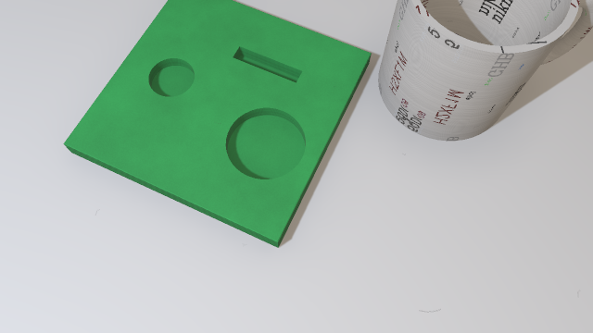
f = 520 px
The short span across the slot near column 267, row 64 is 0.011m.
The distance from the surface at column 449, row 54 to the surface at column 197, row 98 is 0.174m.
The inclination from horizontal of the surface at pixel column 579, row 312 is 0 degrees.
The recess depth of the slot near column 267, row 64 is 0.011m.
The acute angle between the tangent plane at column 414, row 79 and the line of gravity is 0 degrees.
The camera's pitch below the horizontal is 66 degrees.
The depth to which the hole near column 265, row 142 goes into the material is 0.010m.
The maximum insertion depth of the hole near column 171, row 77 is 0.009m.
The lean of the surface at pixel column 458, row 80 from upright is 0 degrees.
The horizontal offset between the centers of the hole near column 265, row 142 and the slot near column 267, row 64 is 0.064m.
